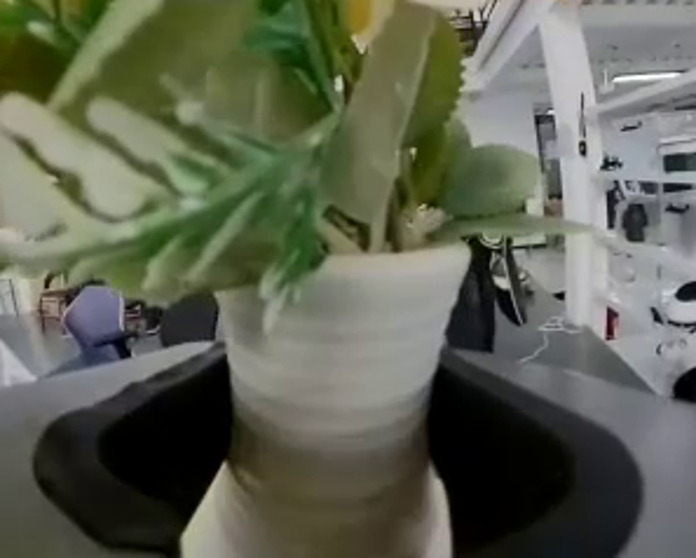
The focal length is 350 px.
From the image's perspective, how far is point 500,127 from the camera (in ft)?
17.187

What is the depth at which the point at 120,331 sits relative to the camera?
163.5cm

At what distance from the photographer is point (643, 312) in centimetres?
188.6

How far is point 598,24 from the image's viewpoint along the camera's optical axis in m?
2.279

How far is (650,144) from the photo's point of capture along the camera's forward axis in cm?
146.0

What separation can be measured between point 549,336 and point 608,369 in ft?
1.884

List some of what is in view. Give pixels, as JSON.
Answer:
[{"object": "ribbed white pot", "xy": [322, 524]}]

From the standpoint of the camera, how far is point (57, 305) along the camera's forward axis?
128.57 inches

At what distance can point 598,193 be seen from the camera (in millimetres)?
2236

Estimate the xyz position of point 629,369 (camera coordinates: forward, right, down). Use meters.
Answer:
(1.998, 1.746, 0.658)

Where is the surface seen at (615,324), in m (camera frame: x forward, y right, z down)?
(2.541, 2.083, 0.462)

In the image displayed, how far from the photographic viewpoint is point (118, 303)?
1717 mm
